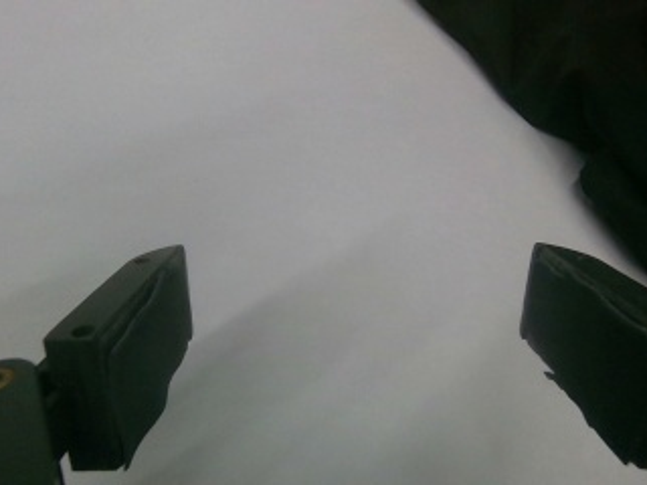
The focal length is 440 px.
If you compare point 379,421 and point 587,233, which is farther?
point 587,233

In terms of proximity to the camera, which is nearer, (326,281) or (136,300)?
(136,300)

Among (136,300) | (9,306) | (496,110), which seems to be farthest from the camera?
(496,110)

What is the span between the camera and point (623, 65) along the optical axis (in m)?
0.216

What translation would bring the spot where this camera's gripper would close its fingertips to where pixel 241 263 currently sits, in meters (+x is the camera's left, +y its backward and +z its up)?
(0.034, -0.032, 0.000)

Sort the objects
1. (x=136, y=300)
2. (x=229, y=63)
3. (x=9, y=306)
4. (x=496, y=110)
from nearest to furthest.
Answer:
(x=136, y=300)
(x=9, y=306)
(x=229, y=63)
(x=496, y=110)

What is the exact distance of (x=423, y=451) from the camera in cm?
12.9

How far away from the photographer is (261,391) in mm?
126

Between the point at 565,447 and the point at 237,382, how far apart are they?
0.347 feet

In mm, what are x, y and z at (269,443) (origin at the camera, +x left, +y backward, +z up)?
(15, -119, -55)

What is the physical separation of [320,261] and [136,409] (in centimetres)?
9.1

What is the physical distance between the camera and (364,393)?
133 mm

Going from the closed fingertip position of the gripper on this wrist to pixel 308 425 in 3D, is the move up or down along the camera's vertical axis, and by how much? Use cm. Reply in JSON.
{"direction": "down", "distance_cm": 4.4}

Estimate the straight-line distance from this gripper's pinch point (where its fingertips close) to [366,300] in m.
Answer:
0.039

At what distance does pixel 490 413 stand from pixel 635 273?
105mm

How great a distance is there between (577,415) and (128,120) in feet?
0.627

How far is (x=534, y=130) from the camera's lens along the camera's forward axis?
0.749 ft

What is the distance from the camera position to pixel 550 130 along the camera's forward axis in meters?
0.229

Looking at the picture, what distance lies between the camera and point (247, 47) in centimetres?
20.5

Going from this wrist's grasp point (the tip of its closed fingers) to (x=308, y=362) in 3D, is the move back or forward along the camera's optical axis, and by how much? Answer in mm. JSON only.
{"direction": "forward", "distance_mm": 20}

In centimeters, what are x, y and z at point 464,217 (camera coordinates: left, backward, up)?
(-5.8, -18.3, 1.0)

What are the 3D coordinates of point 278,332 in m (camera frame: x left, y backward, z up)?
(0.014, -0.136, -0.028)

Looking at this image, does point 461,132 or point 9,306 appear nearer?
point 9,306

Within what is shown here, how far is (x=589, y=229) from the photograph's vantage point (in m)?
0.198

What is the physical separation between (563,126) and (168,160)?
193 mm

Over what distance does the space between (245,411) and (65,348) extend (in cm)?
7.1

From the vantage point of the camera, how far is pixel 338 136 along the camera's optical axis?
18.9cm
